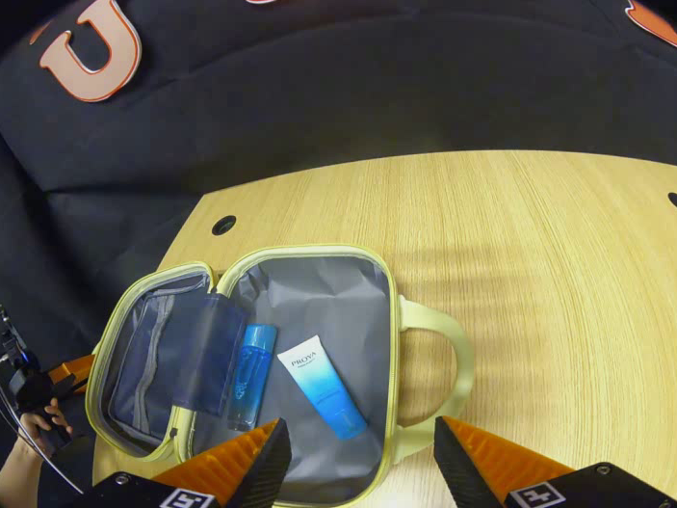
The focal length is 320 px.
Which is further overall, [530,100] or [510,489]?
[530,100]

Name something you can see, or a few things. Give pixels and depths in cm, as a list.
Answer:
- white-and-blue tube (322, 388): 28.9 cm
- blue bottle (251, 376): 31.8 cm
- pale wooden table (554, 304): 28.5 cm
- suitcase (322, 313): 36.9 cm

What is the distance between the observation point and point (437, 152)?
0.538 meters

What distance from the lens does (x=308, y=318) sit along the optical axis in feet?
1.217

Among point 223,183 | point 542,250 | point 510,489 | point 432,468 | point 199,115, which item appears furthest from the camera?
point 223,183

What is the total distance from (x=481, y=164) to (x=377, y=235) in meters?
0.252

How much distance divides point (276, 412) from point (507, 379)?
25.2 cm

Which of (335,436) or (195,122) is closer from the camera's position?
(335,436)

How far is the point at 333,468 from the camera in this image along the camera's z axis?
23.1cm

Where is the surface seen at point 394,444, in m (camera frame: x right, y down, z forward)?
(0.042, 0.163, 0.191)

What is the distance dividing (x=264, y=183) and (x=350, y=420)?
0.556 m

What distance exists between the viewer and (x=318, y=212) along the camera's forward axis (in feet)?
1.719

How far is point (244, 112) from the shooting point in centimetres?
44.3

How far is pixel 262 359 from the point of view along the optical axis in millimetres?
337

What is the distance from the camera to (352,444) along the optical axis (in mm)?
246

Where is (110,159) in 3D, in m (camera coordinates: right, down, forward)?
(-0.430, -0.221, 0.442)

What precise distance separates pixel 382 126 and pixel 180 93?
339mm

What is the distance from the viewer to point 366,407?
0.272 meters
